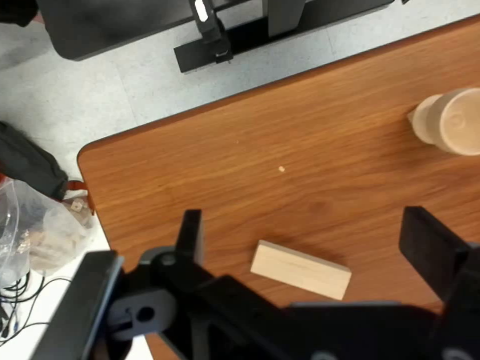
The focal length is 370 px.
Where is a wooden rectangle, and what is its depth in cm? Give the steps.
Position in the image: (282, 264)
Opposite edges: (254, 255), (347, 285)
Apparent size = sqrt((347 - 254)^2 + (285 - 255)^2) = 98 px
Real size: about 9.2 cm
Distance = focal length * real size / apparent size = 370 * 9.2 / 98 = 34.7 cm
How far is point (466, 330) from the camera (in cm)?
7.6
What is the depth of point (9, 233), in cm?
84.9
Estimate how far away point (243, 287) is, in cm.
9.3
